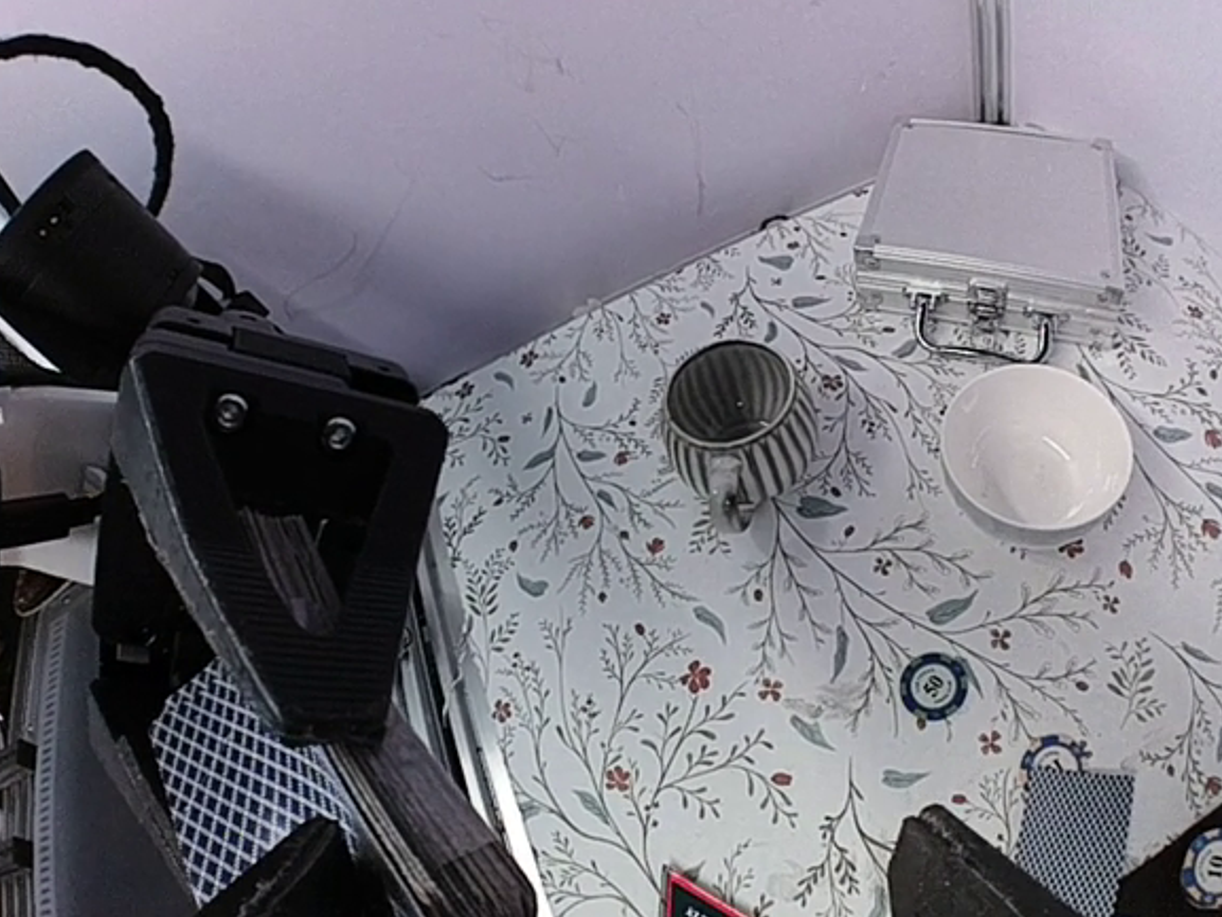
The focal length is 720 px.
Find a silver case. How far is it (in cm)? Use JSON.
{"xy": [1004, 208], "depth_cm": 47.0}
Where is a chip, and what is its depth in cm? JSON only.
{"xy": [935, 682], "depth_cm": 37.2}
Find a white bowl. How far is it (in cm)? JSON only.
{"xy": [1038, 452], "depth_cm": 40.3}
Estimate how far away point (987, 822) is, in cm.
32.2
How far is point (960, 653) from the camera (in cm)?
37.8
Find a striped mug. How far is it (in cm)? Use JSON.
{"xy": [742, 386], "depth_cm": 46.5}
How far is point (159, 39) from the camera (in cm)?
38.9
